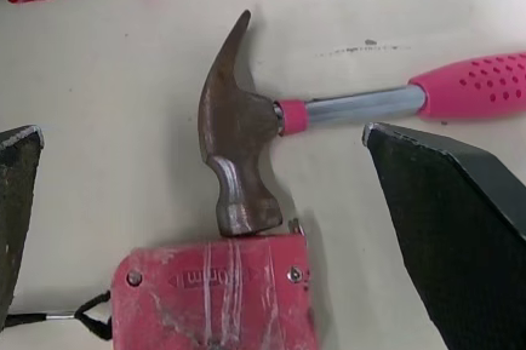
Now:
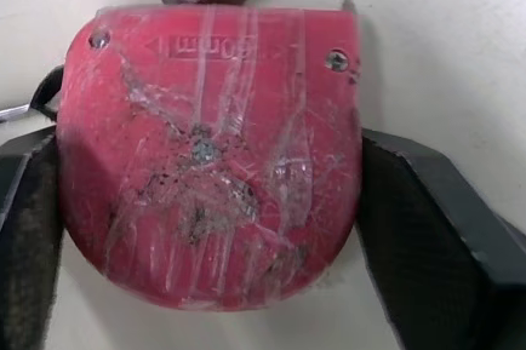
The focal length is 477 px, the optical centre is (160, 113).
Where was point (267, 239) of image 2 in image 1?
out of view
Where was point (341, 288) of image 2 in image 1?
out of view
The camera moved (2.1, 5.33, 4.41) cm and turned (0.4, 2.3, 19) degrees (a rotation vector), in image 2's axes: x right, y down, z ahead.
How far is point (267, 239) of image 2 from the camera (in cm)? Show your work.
Match in image 1: out of view, so can't triangulate
Depth by eye ~ 8.1 cm
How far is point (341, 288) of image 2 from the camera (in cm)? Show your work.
Match in image 1: out of view, so can't triangulate
Depth by eye ~ 9.1 cm
